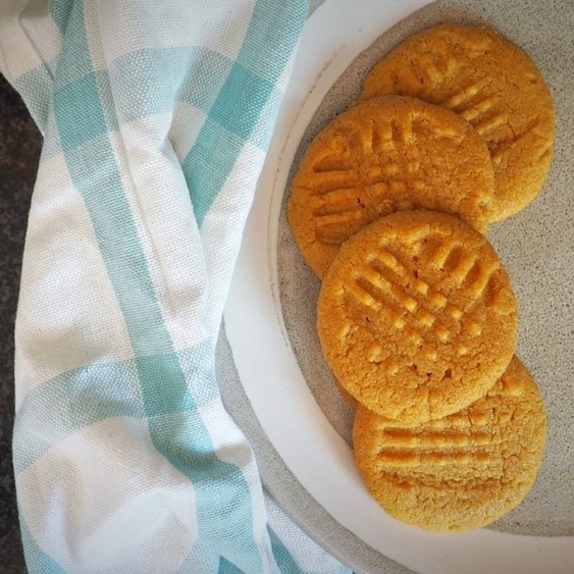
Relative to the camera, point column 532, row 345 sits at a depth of 368 mm.
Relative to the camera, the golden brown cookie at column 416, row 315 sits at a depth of 344 mm.
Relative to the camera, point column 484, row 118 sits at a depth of 354 mm.
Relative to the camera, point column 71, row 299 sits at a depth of 336 mm.
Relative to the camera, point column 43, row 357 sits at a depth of 337 mm.
